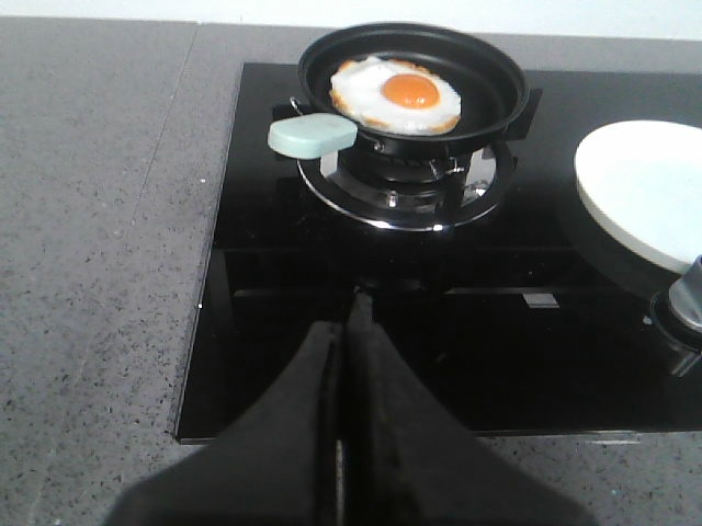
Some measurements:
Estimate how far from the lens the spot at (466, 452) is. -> 2.8 in
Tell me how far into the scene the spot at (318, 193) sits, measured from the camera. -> 16.2 in
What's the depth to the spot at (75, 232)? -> 15.0 in
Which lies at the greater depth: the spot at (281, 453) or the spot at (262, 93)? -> the spot at (262, 93)
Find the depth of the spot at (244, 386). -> 11.9 in
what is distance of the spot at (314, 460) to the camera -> 2.6 in
